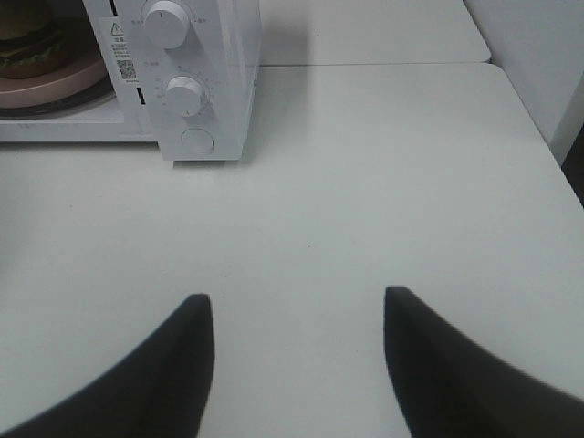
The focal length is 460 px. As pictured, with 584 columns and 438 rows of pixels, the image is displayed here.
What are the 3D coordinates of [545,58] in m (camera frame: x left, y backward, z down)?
(-0.310, -0.566, -0.177)

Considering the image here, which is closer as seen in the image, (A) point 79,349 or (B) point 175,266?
(A) point 79,349

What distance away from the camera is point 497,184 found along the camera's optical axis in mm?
508

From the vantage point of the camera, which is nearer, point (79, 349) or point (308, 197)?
point (79, 349)

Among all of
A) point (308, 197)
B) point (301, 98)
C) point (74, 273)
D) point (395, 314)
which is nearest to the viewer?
point (395, 314)

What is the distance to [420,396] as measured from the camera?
9.6cm

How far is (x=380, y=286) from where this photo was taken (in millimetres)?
421

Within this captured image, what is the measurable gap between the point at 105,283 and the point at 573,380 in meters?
0.41

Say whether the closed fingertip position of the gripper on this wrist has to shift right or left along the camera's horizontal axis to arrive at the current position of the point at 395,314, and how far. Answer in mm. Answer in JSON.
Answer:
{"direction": "right", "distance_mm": 20}

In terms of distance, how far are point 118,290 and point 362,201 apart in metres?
0.26

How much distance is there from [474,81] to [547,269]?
32.8 centimetres

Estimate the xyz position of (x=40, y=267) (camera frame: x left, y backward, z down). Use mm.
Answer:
(244, -448, 63)

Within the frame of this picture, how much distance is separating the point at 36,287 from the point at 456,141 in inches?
19.08

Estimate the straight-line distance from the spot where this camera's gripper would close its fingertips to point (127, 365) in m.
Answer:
0.05

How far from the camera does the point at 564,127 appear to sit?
53.8 cm

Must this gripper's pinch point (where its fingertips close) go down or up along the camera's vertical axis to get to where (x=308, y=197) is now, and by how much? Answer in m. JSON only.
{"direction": "up", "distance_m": 0.045}

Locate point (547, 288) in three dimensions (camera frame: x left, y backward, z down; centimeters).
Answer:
(-22.9, -41.3, 7.7)

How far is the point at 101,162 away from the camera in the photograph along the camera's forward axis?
1.825ft

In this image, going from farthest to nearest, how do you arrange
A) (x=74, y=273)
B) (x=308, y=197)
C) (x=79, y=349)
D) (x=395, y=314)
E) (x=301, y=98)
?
(x=301, y=98) > (x=308, y=197) > (x=74, y=273) > (x=79, y=349) > (x=395, y=314)

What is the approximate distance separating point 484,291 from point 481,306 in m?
0.02

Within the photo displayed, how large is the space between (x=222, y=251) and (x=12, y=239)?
0.22m

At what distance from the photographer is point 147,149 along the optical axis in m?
0.57

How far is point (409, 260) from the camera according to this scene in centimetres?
43.9

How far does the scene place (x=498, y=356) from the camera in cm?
37.1

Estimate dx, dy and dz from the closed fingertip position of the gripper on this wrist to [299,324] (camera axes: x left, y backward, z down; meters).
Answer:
(-0.002, -0.280, 0.067)

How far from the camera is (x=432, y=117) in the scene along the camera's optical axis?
1.967 feet

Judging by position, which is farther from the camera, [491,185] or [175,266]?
[491,185]
